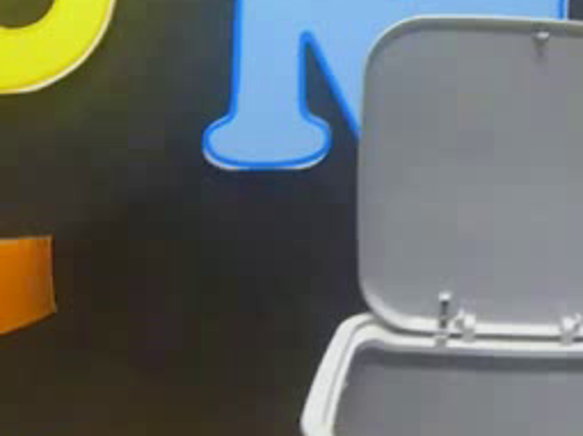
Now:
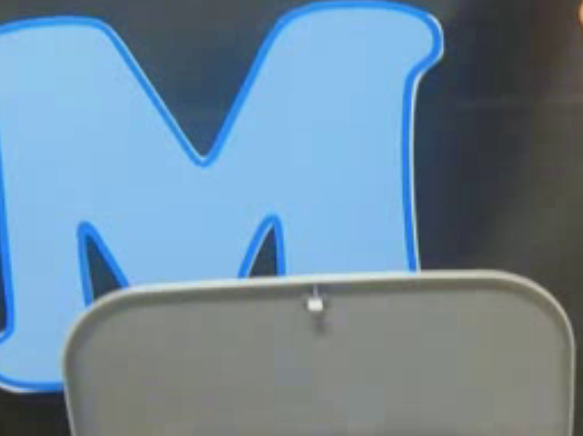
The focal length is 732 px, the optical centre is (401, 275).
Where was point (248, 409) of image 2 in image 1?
[482, 121]
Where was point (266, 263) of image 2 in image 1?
hidden
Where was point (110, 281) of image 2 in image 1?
[320, 88]
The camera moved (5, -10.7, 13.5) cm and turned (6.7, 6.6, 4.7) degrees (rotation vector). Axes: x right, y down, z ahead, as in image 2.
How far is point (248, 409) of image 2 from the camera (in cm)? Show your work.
In image 1: (482, 121)
Lens distortion: too large to triangulate
Depth ≈ 26.4 cm
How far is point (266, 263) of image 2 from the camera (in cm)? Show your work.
In image 1: hidden, so can't triangulate
Depth ≈ 48.7 cm
